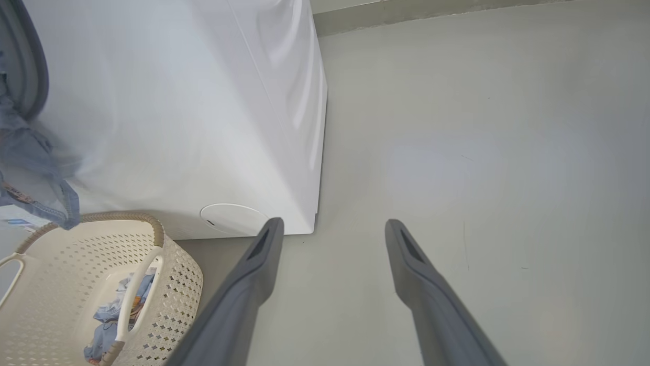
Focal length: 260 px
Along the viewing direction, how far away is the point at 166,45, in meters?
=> 0.172 meters
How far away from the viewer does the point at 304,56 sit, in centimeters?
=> 41.3 centimeters
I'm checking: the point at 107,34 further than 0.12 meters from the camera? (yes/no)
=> yes
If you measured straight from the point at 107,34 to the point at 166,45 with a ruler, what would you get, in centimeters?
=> 4.0 centimeters
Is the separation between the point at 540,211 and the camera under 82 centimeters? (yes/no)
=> yes
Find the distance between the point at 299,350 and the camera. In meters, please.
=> 0.340 meters
